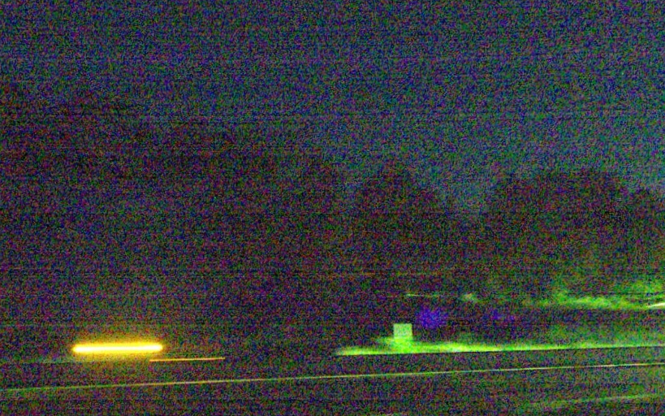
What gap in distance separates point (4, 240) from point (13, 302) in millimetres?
1041

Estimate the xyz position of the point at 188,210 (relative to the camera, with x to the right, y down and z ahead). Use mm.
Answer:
(-2794, 25, 15351)

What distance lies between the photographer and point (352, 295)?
52887 mm

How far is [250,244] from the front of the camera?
53.1 feet

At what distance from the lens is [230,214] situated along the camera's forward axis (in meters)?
16.0

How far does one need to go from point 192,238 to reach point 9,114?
16205 mm

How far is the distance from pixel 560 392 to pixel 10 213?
30.4 feet

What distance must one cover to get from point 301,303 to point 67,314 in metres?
38.3

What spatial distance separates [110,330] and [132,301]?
2.16 feet

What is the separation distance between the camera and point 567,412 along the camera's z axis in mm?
9999

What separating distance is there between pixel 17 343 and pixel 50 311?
2.59 ft

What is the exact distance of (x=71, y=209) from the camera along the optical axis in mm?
13903

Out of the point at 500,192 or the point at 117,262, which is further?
the point at 500,192

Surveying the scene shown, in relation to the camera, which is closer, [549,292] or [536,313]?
[536,313]

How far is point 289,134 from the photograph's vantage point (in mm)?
41099

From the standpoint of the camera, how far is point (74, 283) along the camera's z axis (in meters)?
13.8

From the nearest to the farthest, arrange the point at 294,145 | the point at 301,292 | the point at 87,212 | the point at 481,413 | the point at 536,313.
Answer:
the point at 481,413
the point at 87,212
the point at 294,145
the point at 301,292
the point at 536,313

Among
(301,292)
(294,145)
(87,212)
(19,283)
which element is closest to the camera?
(19,283)

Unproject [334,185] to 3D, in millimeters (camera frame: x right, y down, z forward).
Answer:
(-8, -1315, 50981)

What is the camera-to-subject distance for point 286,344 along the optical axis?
33335mm

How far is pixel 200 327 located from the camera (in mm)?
15239

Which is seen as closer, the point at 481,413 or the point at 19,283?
the point at 481,413

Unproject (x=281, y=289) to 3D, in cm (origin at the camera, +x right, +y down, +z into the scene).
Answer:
(-340, 515, 5221)
